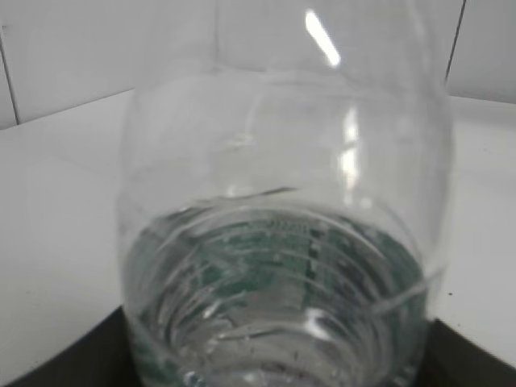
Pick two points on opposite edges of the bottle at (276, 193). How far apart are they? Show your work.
Physical size ≈ 26.1 cm
Edges: (121, 193), (447, 193)
Apparent size = 447 − 121 = 326 px
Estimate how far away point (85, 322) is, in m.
0.186
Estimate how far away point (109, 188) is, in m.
0.302
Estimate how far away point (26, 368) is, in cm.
16.3
